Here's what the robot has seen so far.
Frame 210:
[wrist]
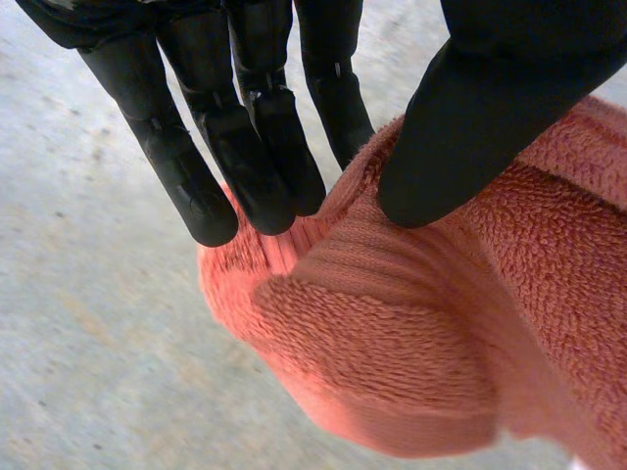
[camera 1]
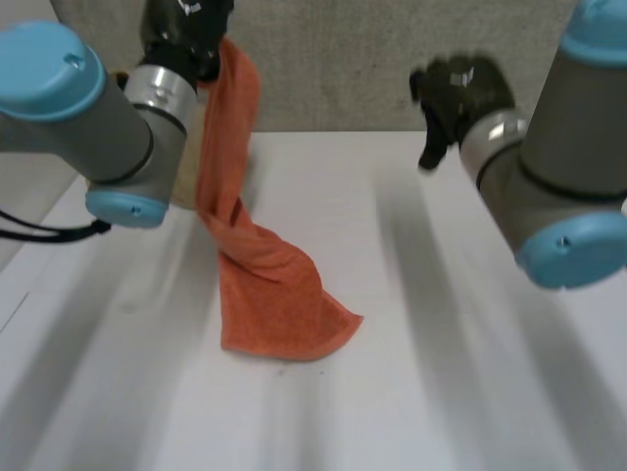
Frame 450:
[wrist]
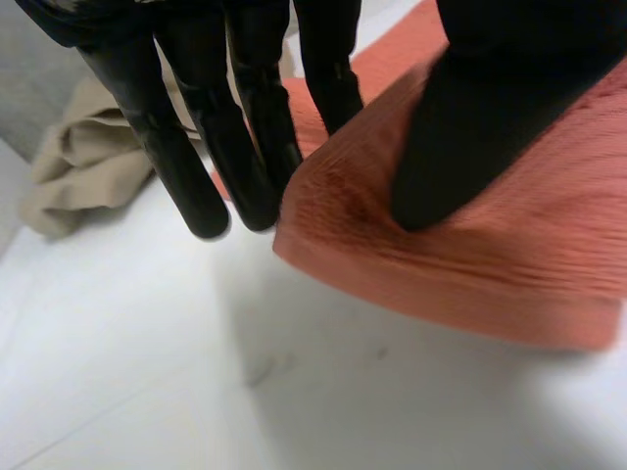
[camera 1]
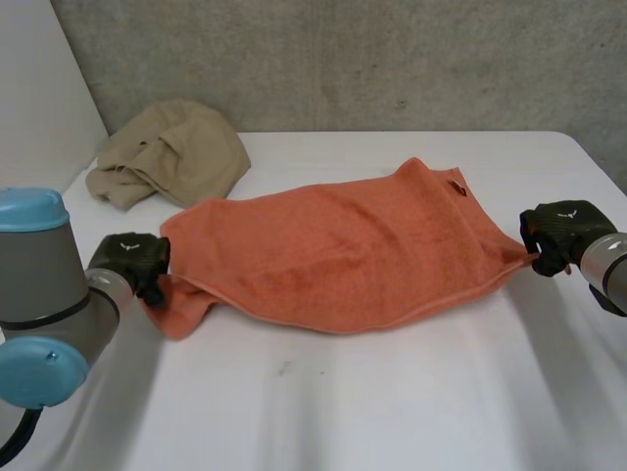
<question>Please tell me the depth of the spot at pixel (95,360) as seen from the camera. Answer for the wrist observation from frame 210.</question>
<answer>~50.9 centimeters.</answer>
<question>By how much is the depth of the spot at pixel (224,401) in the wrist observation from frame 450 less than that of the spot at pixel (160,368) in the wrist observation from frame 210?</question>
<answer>34.2 centimeters.</answer>
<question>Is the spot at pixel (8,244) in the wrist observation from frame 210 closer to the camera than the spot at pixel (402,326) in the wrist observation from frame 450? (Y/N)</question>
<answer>N.</answer>
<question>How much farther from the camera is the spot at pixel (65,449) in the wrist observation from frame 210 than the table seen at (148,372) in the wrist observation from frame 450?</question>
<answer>28.5 centimeters.</answer>
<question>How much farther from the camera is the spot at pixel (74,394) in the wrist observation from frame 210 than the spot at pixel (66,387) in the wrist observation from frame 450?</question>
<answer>28.2 centimeters.</answer>
